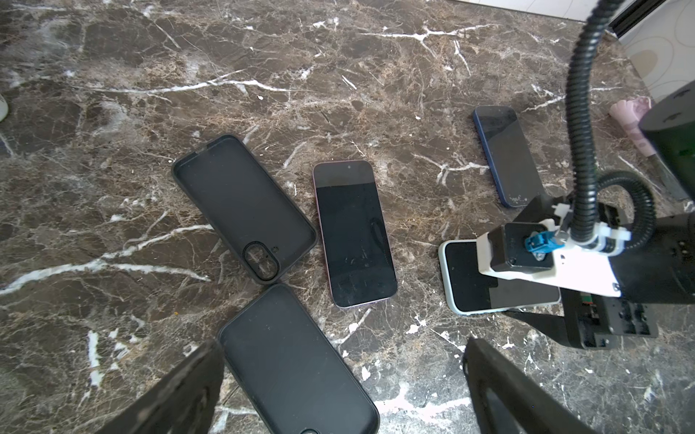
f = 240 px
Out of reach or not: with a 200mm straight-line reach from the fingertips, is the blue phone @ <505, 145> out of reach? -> Yes.
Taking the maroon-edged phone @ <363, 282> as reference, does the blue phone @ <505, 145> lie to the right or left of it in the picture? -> right
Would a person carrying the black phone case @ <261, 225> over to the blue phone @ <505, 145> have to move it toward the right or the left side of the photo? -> right
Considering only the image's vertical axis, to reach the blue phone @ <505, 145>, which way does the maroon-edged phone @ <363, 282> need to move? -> up
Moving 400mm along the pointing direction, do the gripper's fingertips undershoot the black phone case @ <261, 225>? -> No.
